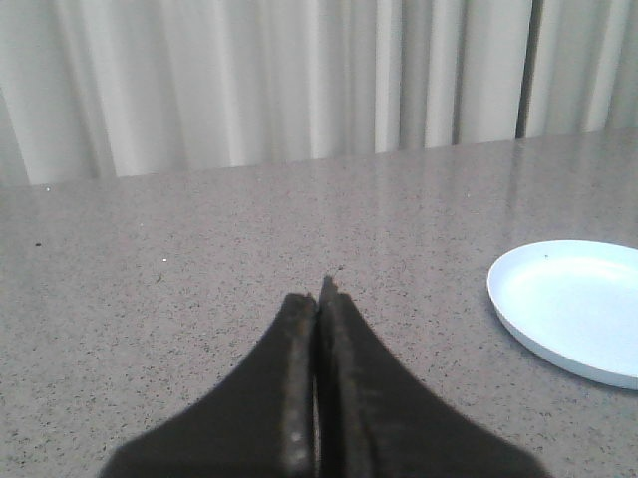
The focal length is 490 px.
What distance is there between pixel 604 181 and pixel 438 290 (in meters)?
0.357

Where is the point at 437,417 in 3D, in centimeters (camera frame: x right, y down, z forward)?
(1.6, 2.8, 6.9)

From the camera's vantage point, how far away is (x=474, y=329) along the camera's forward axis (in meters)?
0.400

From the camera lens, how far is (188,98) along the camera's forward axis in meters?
0.754

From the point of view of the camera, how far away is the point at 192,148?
2.595 feet

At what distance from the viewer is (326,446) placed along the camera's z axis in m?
0.091

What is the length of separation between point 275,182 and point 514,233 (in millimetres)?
340

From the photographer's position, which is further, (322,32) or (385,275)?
(322,32)

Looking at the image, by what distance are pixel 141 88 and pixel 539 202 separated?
57.6 centimetres

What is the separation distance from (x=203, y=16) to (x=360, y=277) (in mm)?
460

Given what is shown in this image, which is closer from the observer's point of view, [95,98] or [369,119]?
[95,98]

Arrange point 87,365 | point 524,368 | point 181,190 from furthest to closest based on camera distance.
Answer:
point 181,190 > point 87,365 > point 524,368

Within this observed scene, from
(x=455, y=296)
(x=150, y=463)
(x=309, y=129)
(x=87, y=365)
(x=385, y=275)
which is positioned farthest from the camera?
(x=309, y=129)

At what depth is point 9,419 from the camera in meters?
0.340

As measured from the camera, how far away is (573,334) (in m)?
0.385

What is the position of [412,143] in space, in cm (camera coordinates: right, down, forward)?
(15.9, -12.6, 84.3)

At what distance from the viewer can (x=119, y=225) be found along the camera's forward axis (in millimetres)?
614

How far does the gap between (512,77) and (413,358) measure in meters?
0.595

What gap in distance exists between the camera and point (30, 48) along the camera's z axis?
68.8cm

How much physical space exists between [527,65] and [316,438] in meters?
0.752

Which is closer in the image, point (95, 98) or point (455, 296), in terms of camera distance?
point (455, 296)

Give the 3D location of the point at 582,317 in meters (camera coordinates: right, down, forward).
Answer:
(0.214, 0.082, 0.402)

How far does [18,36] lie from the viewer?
67.7cm
